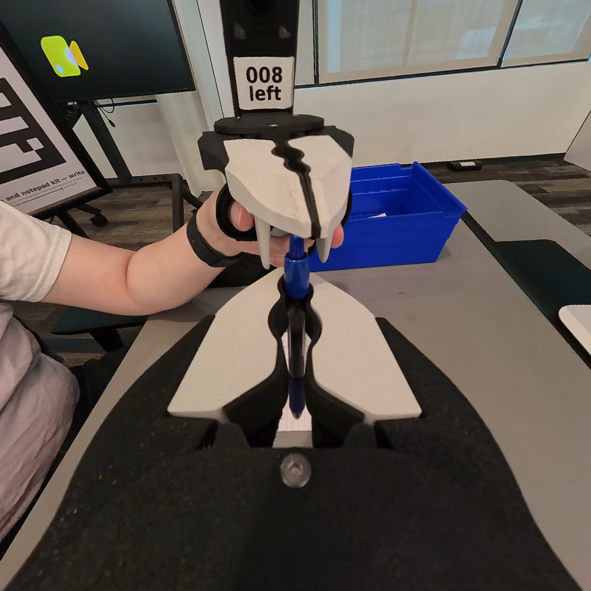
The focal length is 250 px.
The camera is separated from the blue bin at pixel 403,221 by 14.5 inches.
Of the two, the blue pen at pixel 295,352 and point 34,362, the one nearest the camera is the blue pen at pixel 295,352.
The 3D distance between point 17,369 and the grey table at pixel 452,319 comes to 23.1 inches.
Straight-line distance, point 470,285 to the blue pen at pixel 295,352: 14.7 inches.
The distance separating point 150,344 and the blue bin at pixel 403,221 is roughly 16.1 inches.
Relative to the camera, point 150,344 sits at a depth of 14.5 inches.
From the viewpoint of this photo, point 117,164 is 61.7 inches away.
